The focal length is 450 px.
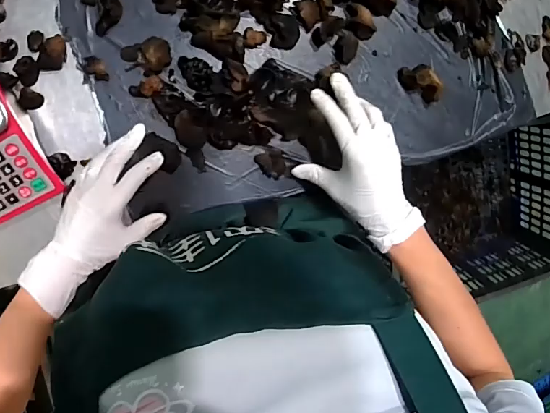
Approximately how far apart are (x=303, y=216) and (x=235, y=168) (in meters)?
0.108

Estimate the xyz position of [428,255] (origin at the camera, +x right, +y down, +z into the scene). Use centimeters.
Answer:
(15.6, 4.6, 42.4)

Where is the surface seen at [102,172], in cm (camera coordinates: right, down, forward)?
(-16.8, -3.4, 41.3)

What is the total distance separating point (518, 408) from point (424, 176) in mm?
870

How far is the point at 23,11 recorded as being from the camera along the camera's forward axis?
1.379 feet

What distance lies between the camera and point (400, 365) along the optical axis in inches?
9.35

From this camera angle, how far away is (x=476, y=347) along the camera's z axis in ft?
1.312

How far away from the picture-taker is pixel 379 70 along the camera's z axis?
51.9 cm

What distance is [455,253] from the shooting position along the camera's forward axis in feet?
3.747

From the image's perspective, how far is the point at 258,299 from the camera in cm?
25.8

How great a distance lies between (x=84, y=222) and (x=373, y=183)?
27.8cm

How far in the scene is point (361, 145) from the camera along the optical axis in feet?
1.382

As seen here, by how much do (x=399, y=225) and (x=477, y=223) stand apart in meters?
0.815

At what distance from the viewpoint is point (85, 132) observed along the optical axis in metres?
0.462

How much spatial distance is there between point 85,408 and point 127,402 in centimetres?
2.6

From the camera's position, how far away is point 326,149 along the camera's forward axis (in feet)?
1.708

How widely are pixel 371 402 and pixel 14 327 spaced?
1.071ft

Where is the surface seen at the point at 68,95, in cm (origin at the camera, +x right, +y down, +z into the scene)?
(-22.9, -12.9, 45.4)
